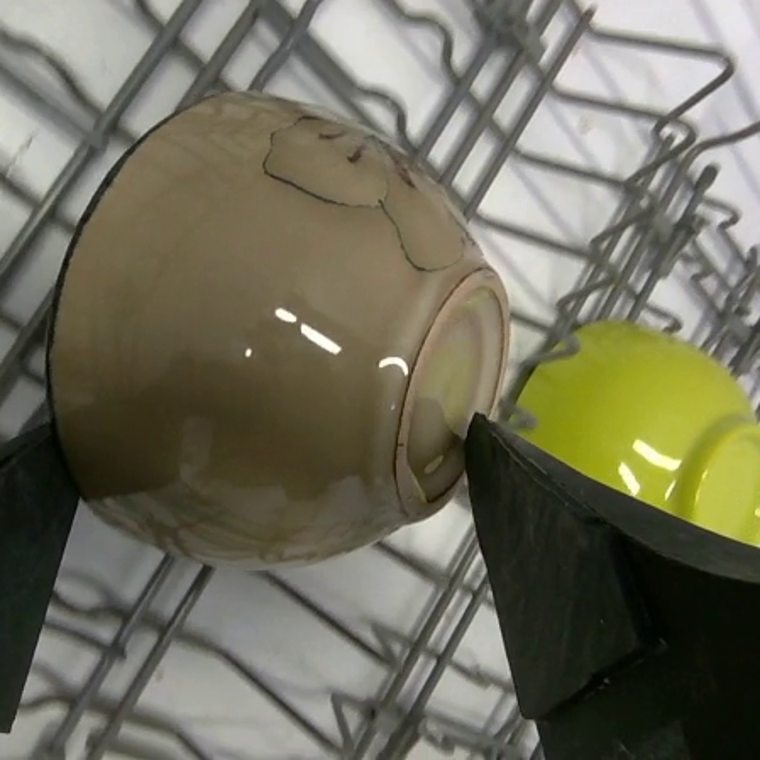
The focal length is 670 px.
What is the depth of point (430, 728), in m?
0.273
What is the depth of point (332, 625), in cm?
24.1
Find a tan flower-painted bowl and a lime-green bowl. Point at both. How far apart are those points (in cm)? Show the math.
Tan flower-painted bowl: at (280, 335), depth ~ 11.1 cm
Lime-green bowl: at (638, 412), depth ~ 23.0 cm
Gap in the image plane ~ 12.4 cm
Depth gap = 23.0 - 11.1 = 11.9 cm
Distance = sqrt(gap in the image plane**2 + depth gap**2) = sqrt(12.4**2 + 11.9**2) = 17.2 cm
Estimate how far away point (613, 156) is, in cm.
27.0
